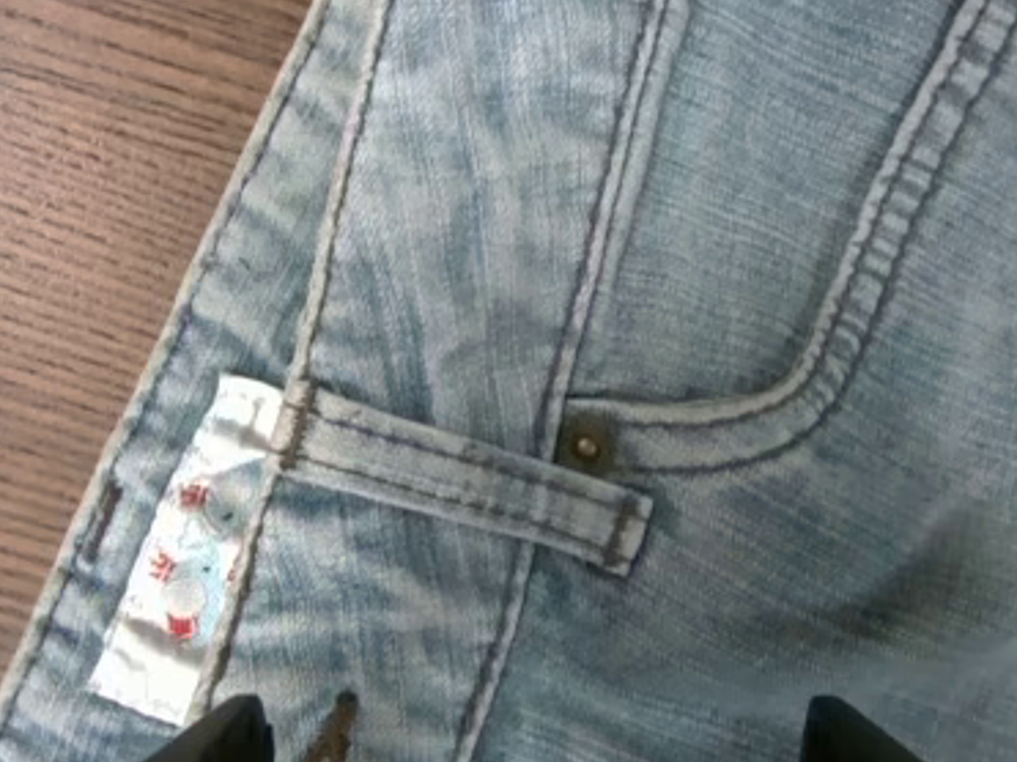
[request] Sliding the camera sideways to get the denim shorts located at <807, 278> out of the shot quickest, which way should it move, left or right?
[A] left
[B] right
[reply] A
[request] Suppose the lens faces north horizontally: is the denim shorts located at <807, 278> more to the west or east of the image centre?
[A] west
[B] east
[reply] B
